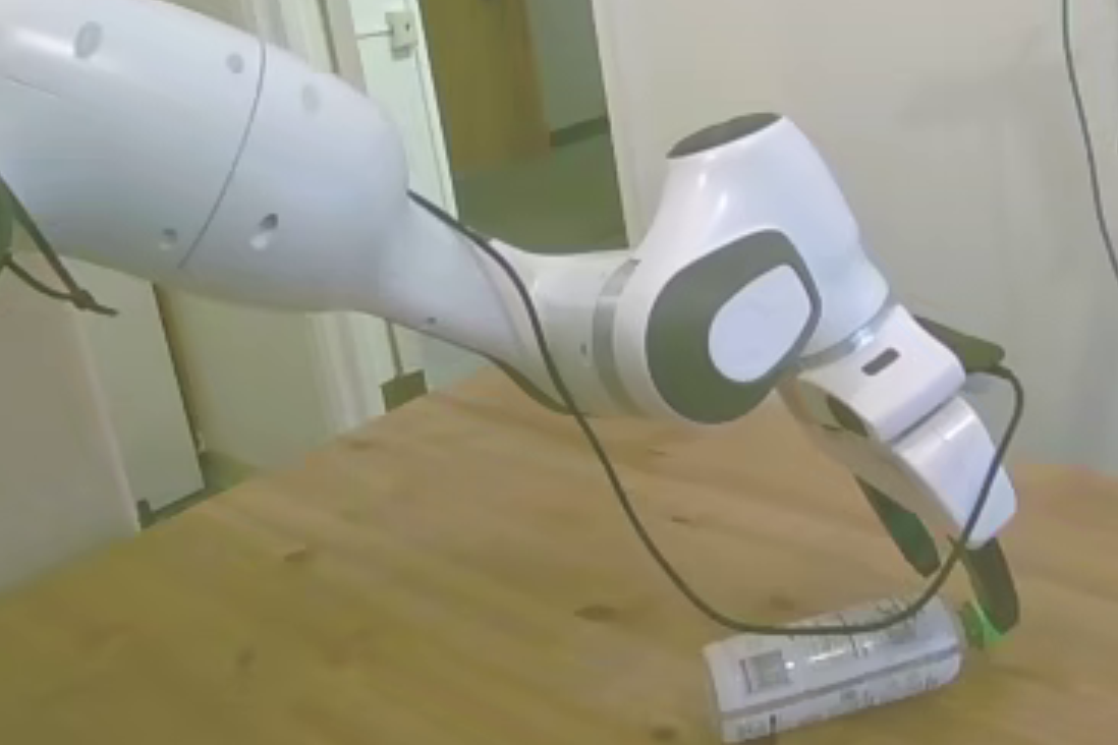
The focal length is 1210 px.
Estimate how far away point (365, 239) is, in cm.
49.8
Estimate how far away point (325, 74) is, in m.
0.50
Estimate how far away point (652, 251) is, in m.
0.62
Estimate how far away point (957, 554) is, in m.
0.70
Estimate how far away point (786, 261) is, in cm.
62.2
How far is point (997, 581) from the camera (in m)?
0.71
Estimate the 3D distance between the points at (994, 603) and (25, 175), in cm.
55.9
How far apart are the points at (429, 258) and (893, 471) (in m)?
0.29
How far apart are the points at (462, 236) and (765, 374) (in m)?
0.18
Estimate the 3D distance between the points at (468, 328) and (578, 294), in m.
0.06
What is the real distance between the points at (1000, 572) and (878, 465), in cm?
9.4
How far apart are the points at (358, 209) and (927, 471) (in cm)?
32.6
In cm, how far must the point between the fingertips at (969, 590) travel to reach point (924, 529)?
4.9
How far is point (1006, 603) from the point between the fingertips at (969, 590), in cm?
5.3
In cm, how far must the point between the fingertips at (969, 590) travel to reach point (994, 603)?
5.7
